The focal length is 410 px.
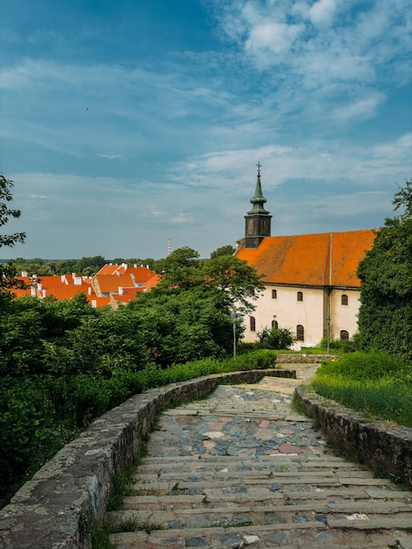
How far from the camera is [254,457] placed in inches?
217

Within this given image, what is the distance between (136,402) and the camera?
6.98 meters

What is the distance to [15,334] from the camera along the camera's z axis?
994cm

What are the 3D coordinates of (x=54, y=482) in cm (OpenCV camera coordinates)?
(-124, 170, 335)

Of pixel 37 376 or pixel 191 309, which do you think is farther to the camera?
pixel 191 309

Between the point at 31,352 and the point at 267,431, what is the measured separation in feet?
19.1

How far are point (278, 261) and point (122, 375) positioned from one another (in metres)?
33.8

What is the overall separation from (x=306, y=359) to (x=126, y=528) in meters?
23.2

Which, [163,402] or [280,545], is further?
[163,402]

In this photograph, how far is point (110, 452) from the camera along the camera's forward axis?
4113 mm

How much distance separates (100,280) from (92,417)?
70038mm

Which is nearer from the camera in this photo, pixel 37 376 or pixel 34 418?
pixel 34 418

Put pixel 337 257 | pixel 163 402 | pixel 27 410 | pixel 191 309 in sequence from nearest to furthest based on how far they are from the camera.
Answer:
pixel 27 410 → pixel 163 402 → pixel 191 309 → pixel 337 257

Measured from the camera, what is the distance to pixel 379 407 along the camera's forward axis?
641cm

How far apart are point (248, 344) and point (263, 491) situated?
96.3ft

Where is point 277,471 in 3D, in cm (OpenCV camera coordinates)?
(84, 232, 482)

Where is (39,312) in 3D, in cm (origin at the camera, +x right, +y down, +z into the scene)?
(-516, 119, 1272)

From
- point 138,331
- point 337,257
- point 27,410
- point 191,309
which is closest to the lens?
point 27,410

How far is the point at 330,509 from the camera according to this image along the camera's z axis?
12.0 feet

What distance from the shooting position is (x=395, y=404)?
629 cm

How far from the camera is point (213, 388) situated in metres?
12.4

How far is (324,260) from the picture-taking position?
37.1 m

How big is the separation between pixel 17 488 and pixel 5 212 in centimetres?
629
